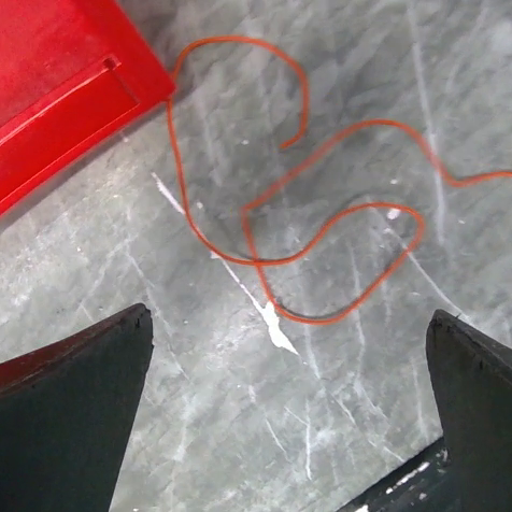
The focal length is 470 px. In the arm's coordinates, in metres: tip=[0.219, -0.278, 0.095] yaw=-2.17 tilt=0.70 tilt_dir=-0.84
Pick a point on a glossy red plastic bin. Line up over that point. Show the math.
Glossy red plastic bin: at (0, 81)
Going straight down, the gripper lands at: (262, 260)
Offset right in the image ≈ -0.108 m
Offset up in the image ≈ 0.080 m
Image right, in the arm's axes = (cos(yaw), sin(yaw)) = (cos(-2.17), sin(-2.17)) = (-0.564, -0.826)
Image up, in the arm's axes = (-sin(yaw), cos(yaw)) = (0.826, -0.564)
Move = offset right · image right + offset up · image up = -0.108 · (-0.564, -0.826) + 0.080 · (0.826, -0.564) = (0.127, 0.044) m
Target = tip + move = (0.219, -0.278) + (0.127, 0.044) = (0.346, -0.234) m
Length of the move = √(0.127² + 0.044²) = 0.134 m
Already lined up (within 0.02 m)? 0.134 ≥ 0.02, so no
